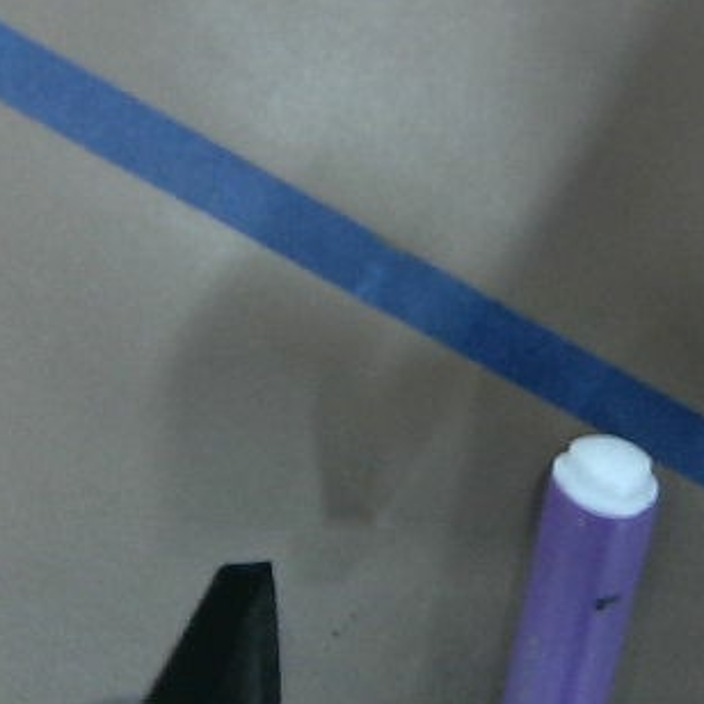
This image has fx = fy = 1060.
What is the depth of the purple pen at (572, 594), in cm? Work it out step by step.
Physical size ≈ 1.5 cm
Opposite edges: (526, 585), (632, 607)
Apparent size = √((632 − 526)² + (607 − 585)²) = 108 px
Depth = focal length × physical size / apparent size = 1060 × 1.5 / 108 = 14.7 cm
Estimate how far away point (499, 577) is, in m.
0.165
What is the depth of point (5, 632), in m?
0.168
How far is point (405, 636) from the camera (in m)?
0.167
